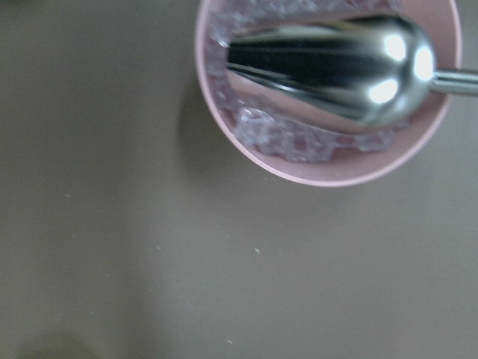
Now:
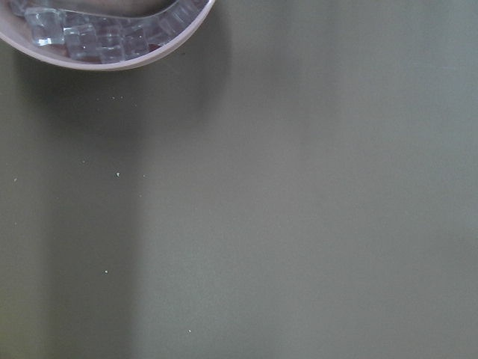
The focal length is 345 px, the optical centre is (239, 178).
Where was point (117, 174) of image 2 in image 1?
[256, 250]
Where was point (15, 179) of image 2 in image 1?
[161, 249]
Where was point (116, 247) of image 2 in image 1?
[247, 321]
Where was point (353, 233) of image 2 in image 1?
[455, 321]
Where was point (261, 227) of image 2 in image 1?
[379, 311]
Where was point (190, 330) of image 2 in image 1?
out of view
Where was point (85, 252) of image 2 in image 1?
[217, 324]
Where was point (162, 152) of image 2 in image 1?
[303, 234]
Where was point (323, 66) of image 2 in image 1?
[453, 170]
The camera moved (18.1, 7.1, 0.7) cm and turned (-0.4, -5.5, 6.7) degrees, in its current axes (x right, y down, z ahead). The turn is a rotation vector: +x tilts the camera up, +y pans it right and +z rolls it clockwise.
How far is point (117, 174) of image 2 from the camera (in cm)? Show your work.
Same point in image 1: (256, 250)
Lens distortion: small
Corrected for the turn = (256, 250) rotated by (0.4, 5.5, -6.7) degrees = (298, 244)
Disparity in x = 298 - 117 = 181 px
Pixels from centre = 298 - 239 = 59 px
Depth = (focal length · move right - pixels from centre · move ahead) / disparity = (345 · 18.1 - 59 · 0.7) / 181 = (6244.5 - 41.3) / 181 = 6203.2 / 181 = 34.3 cm
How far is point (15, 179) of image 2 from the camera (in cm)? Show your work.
Same point in image 1: (161, 249)
Lens distortion: small
Corrected for the turn = (161, 249) rotated by (0.4, 5.5, -6.7) degrees = (204, 252)
Disparity in x = 204 - 15 = 189 px
Pixels from centre = 204 - 239 = -35 px
Depth = (focal length · move right - pixels from centre · move ahead) / disparity = (345 · 18.1 - (-35) · 0.7) / 189 = (6244.5 - (-24.5)) / 189 = 6269 / 189 = 33.2 cm
